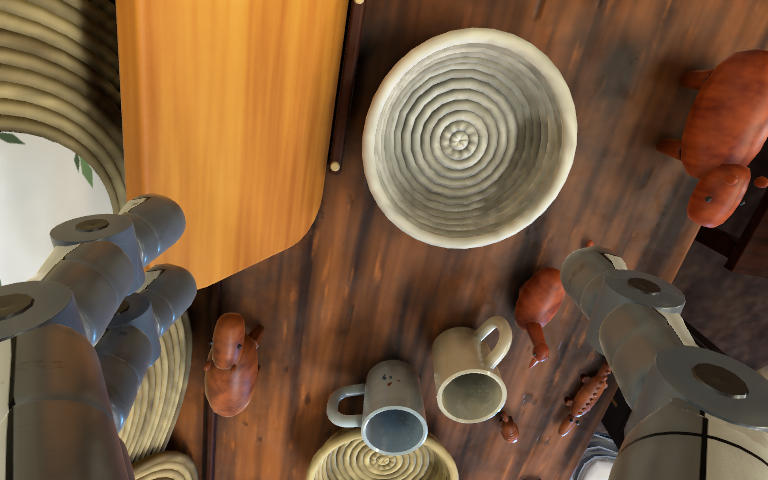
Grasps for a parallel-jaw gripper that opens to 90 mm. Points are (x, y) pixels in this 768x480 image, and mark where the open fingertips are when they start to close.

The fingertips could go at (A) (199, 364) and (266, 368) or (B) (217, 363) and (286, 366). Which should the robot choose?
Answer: A

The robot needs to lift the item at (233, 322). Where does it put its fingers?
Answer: [[188, 360], [274, 374]]

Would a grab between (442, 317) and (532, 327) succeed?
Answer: No

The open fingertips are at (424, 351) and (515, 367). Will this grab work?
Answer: Yes

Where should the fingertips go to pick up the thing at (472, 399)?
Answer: [[423, 359], [511, 363]]

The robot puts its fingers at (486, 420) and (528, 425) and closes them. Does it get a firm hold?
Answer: Yes

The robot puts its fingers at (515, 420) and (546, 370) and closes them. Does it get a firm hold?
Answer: No

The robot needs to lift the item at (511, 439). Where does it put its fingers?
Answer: [[489, 421], [525, 420]]

